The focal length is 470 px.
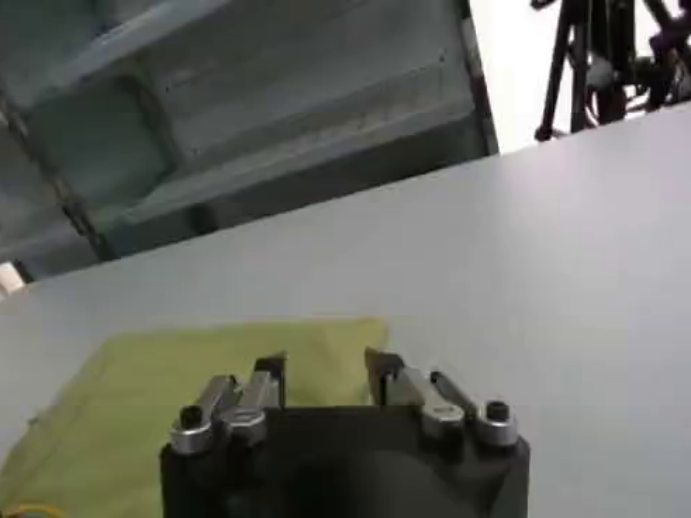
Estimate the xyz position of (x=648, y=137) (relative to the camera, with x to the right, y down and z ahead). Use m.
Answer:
(0.252, -0.101, 0.403)

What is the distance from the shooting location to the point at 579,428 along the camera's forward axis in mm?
208

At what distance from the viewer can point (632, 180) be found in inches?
14.02

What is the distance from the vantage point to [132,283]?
561 mm

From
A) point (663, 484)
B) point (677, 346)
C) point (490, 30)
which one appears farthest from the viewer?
point (490, 30)

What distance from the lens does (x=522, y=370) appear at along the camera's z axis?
24.4cm

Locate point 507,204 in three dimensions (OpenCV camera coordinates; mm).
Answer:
(133, -44, 393)

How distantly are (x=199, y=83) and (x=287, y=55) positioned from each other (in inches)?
11.30

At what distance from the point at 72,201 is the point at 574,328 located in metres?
1.150

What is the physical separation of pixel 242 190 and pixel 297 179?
7.43 inches

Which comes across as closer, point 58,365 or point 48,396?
point 48,396

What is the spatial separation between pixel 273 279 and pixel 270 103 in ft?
3.391

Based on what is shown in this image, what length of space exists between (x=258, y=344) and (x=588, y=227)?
24.8 centimetres

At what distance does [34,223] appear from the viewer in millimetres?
1573

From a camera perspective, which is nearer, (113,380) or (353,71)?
(113,380)

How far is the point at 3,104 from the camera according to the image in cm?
97.2

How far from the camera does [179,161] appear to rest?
145.6cm

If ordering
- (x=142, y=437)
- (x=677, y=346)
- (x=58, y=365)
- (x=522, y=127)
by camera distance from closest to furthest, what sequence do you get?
1. (x=677, y=346)
2. (x=142, y=437)
3. (x=58, y=365)
4. (x=522, y=127)

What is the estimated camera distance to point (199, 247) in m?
0.580

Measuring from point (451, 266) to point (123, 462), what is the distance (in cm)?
26.0

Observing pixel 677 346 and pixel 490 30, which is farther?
pixel 490 30

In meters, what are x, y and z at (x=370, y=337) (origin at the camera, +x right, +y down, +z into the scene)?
(0.016, 0.052, 0.309)

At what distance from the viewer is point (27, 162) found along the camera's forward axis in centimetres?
162.4
